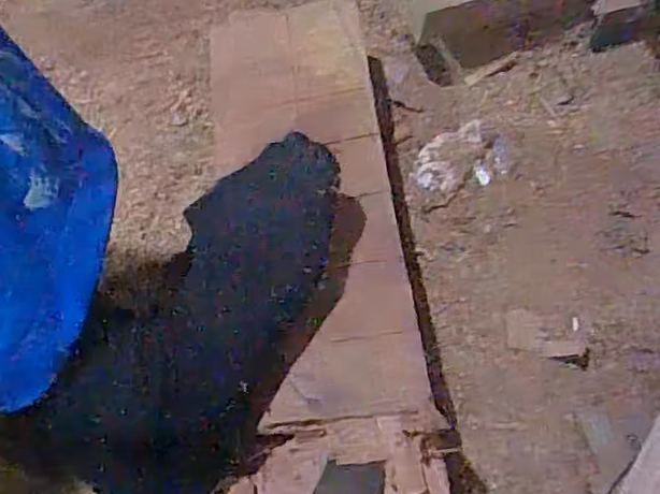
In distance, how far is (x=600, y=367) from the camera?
46.0 cm

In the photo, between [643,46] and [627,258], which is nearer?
[627,258]

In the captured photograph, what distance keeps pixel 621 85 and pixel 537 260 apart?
21.6 cm

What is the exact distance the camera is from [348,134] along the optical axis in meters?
0.476

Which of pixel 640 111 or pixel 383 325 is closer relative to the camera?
pixel 383 325

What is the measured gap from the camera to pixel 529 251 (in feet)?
1.638

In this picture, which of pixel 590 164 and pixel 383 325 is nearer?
pixel 383 325

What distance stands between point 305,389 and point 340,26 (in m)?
0.283

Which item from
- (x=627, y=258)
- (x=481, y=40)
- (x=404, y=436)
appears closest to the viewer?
(x=404, y=436)

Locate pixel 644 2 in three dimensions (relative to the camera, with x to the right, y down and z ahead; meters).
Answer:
(0.277, -0.216, 0.589)

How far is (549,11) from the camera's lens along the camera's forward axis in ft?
1.912

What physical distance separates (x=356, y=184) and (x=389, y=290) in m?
0.083

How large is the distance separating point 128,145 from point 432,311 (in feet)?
0.907

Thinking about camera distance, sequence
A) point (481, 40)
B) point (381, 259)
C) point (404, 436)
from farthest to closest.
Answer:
point (481, 40) > point (381, 259) > point (404, 436)

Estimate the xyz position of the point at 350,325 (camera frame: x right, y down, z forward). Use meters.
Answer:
(0.013, 0.048, 0.408)

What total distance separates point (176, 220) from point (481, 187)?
0.234m

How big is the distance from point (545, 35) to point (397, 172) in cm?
20.1

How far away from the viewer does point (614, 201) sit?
54.1 cm

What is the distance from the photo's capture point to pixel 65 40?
1.942 feet

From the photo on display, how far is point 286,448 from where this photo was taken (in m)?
0.399

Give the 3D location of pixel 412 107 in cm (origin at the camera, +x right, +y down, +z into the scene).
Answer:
(7.1, -12.0, 57.4)

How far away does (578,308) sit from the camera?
48.2 cm

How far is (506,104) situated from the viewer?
22.70 inches
